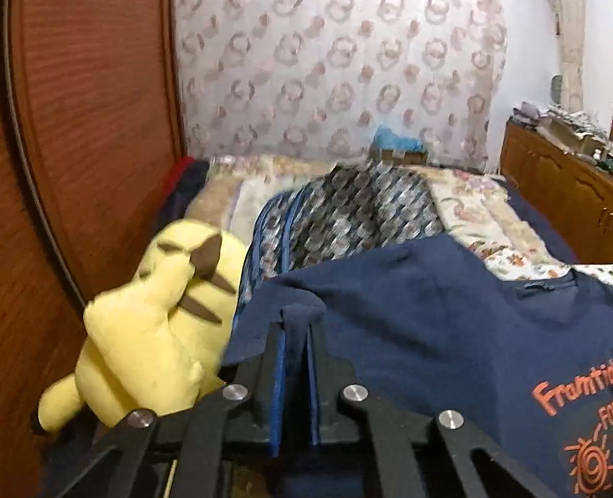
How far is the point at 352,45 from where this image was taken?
1.609 meters

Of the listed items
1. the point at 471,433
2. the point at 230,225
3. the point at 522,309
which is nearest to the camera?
the point at 471,433

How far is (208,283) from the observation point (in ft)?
1.472

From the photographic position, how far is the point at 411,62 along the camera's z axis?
1.649 meters

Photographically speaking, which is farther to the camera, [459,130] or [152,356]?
[459,130]

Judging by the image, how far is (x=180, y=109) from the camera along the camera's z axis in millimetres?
1003

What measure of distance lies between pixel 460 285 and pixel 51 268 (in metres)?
0.678

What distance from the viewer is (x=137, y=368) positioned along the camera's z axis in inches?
11.59

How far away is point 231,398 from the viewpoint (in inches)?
2.75

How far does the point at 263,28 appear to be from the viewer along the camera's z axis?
60.34 inches

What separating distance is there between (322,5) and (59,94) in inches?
66.34

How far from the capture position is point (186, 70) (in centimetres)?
165.9

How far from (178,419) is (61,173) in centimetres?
63.7

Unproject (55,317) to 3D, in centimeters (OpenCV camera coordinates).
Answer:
(-51.7, 14.1, 46.8)

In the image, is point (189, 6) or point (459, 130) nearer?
point (189, 6)

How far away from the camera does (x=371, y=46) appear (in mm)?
1605

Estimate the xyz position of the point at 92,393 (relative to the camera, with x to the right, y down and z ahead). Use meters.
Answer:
(-0.281, 0.191, 0.301)

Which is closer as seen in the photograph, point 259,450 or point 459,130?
point 259,450

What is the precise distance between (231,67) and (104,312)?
185.2cm

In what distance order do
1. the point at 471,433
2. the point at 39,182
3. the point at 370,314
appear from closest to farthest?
the point at 471,433, the point at 370,314, the point at 39,182

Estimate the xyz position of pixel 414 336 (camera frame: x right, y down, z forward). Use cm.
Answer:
(6.5, 5.3, 17.3)

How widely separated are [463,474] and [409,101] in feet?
6.994

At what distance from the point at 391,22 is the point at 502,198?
4.216ft
